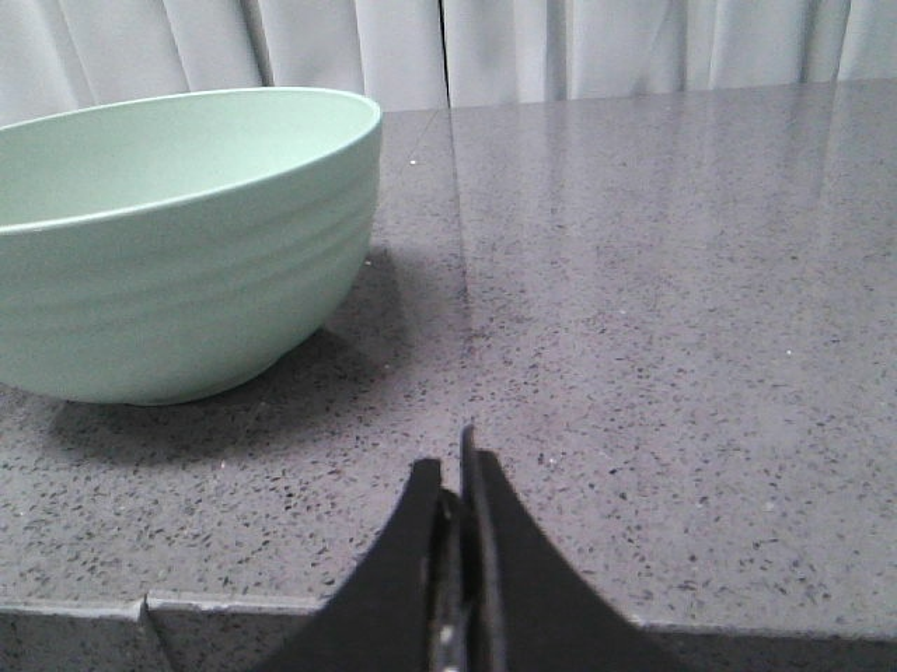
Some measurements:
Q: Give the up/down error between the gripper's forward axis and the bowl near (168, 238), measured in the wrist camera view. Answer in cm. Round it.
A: 2 cm up
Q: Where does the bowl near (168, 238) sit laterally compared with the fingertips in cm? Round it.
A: 8 cm left
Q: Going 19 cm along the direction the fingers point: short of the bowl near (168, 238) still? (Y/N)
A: N
